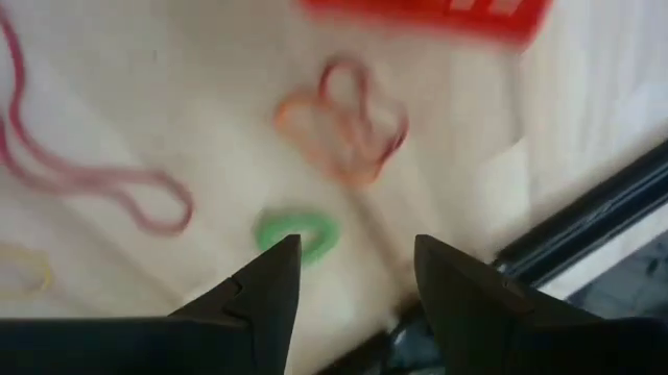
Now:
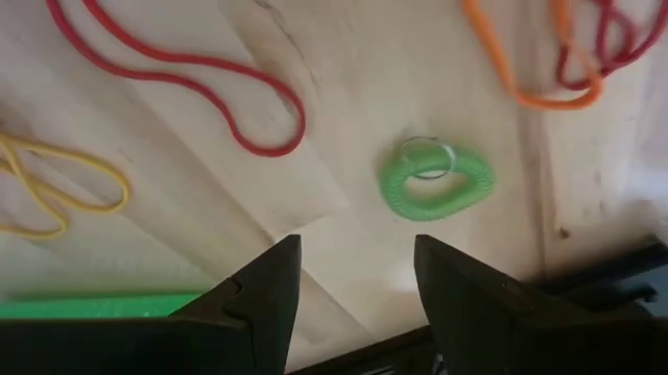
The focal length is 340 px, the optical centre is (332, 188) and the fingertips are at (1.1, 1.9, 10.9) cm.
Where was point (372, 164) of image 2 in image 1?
[251, 231]
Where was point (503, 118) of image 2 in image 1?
[331, 190]
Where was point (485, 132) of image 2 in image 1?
[323, 200]
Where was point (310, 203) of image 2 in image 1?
[206, 267]
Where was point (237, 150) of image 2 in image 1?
[142, 231]
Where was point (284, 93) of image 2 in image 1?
[172, 188]
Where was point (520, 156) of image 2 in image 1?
[354, 214]
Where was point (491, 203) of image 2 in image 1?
[346, 250]
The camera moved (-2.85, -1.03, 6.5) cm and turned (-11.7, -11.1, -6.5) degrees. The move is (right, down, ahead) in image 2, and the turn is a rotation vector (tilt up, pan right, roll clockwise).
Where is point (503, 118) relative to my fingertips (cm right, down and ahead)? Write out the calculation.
In image 1: (331, 190)
Lens distortion: small
Corrected for the turn = (331, 190) rotated by (11.7, 11.1, 6.5) degrees = (402, 123)
Disparity in x = 402 - 503 = -101 px
Pixels from centre = 402 - 332 = 70 px
Depth = (focal length * move right - pixels from centre * move ahead) / disparity = (340 * (-2.85) - 70 * 6.5) / (-101) = (-969 - 455) / (-101) = -1424 / (-101) = 14.1 cm
Right of the camera = (x - centre x) * depth / focal length = (503 - 332) * 14.1 / 340 = 7.1 cm
Down from the camera = (y - centre y) * depth / focal length = (118 - 188) * 14.1 / 340 = -2.9 cm
Offset = (right, down, depth) - fingertips = (7.1, -2.9, 14.1) - (1.1, 1.9, 10.9) = (6.0, -4.8, 3.2) cm
If I closed now, would that point be between the fingertips? no
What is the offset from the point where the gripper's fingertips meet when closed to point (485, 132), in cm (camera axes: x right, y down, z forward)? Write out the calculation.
In image 1: (323, 200)
Lens distortion: small
Corrected for the turn = (323, 200) rotated by (11.7, 11.1, 6.5) degrees = (393, 132)
Disparity in x = 393 - 485 = -92 px
Pixels from centre = 393 - 332 = 61 px
Depth = (focal length * move right - pixels from centre * move ahead) / disparity = (340 * (-2.85) - 61 * 6.5) / (-92) = (-969 - 396.5) / (-92) = -1365.5 / (-92) = 14.8 cm
Right of the camera = (x - centre x) * depth / focal length = (485 - 332) * 14.8 / 340 = 6.7 cm
Down from the camera = (y - centre y) * depth / focal length = (132 - 188) * 14.8 / 340 = -2.4 cm
Offset = (right, down, depth) - fingertips = (6.7, -2.4, 14.8) - (1.1, 1.9, 10.9) = (5.6, -4.3, 3.9) cm
If I closed now, would that point be between the fingertips? no
